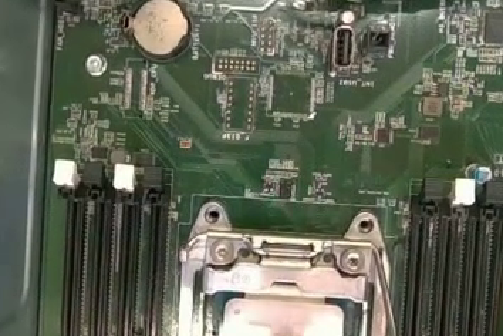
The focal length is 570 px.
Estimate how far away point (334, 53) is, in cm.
19.2
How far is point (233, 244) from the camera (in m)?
0.202
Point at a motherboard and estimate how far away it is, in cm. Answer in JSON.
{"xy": [304, 151], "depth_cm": 20.6}
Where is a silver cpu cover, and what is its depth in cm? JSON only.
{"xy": [284, 305], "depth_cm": 19.9}
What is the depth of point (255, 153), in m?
0.206
